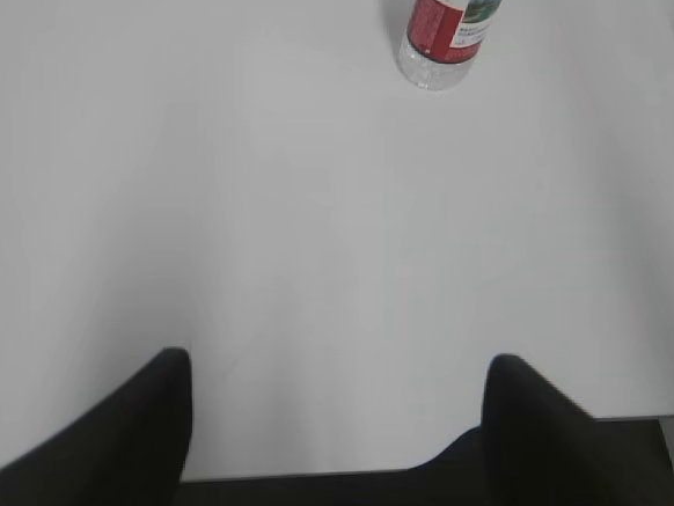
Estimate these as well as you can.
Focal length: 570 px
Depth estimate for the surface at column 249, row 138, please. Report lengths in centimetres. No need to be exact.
Roughly 44 cm
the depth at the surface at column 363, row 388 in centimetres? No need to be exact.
Roughly 35 cm
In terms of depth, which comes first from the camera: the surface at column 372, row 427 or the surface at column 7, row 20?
The surface at column 372, row 427
